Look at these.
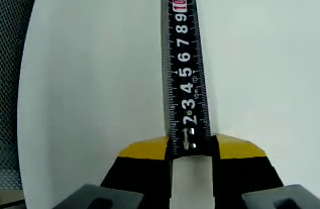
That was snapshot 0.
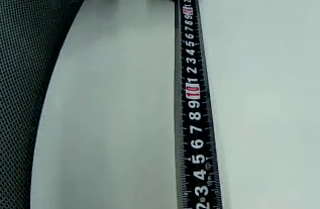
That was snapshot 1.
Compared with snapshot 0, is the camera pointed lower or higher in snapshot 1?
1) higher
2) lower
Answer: 1)
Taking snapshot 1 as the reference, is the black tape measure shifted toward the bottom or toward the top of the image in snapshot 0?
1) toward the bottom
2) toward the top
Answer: 2)
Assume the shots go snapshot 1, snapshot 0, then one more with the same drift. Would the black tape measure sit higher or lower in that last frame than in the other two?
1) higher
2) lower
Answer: 1)
